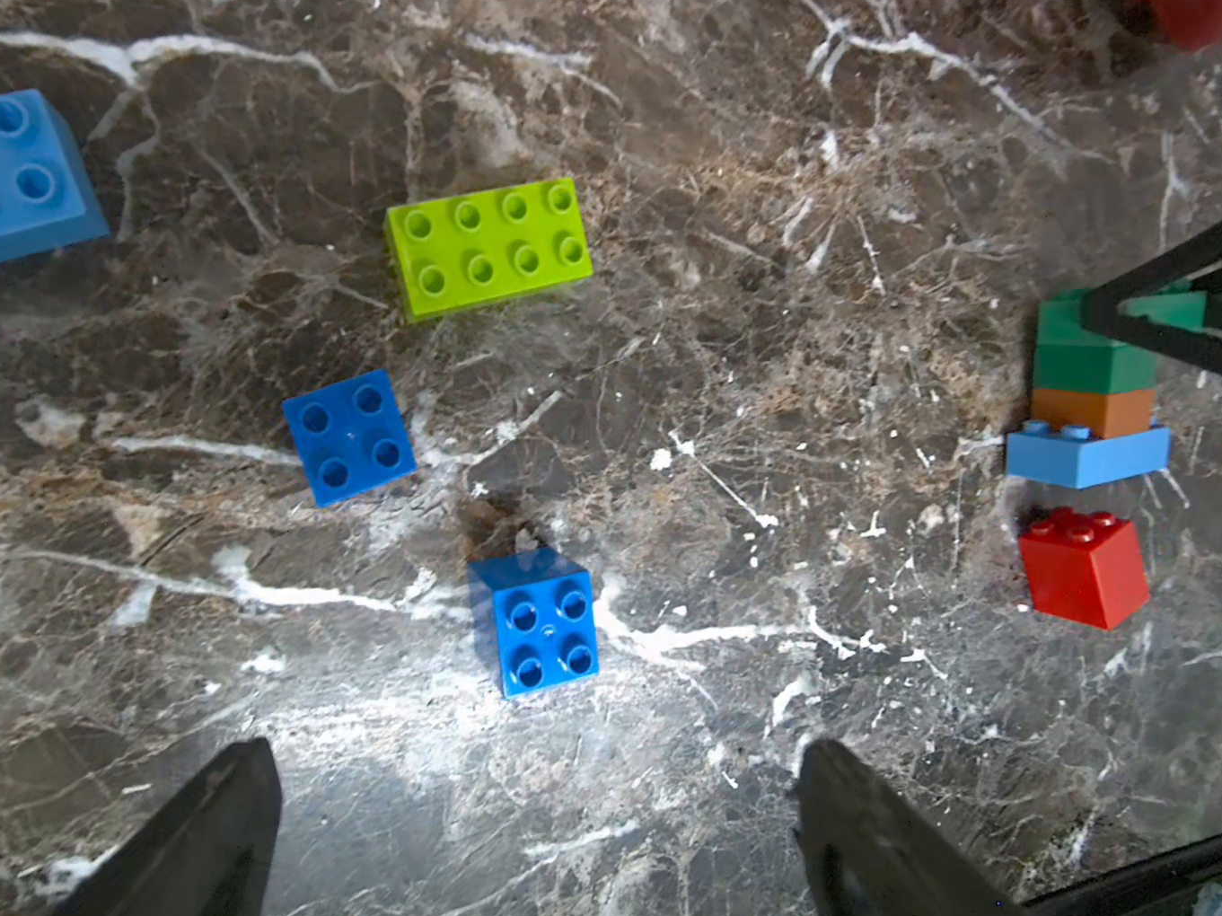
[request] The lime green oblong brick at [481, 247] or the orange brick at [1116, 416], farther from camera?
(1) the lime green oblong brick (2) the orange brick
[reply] (2) the orange brick
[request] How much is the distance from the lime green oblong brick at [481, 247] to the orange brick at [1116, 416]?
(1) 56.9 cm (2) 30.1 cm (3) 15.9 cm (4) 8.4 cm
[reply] (2) 30.1 cm
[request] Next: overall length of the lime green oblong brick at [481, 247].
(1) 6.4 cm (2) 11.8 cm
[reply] (1) 6.4 cm
